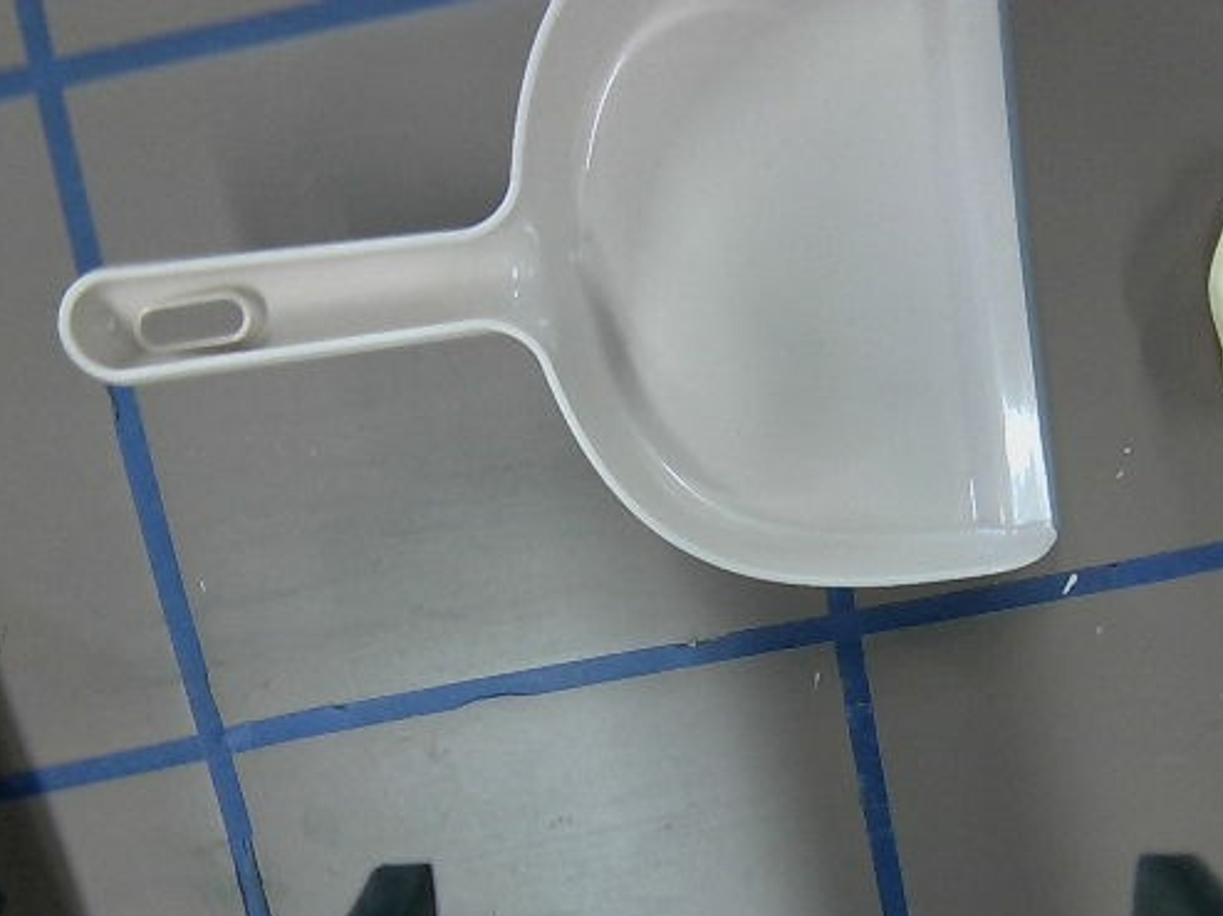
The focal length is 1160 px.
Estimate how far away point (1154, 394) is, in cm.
40.4
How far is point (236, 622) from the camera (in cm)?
42.1
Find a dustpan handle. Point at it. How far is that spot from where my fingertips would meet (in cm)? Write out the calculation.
Where the fingertips would meet: at (783, 871), depth ~ 15.9 cm
Dustpan handle: at (139, 323), depth ~ 32.3 cm
Forward = object depth - fingertip depth = 32.3 - 15.9 = 16.4 cm
Right of the fingertips ~ -16.8 cm
Down from the fingertips ~ -11.3 cm
Distance = sqrt(forward**2 + right**2 + down**2) = sqrt(16.4**2 + (-16.8)**2 + (-11.3)**2) = 26.1 cm
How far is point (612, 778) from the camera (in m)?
0.430
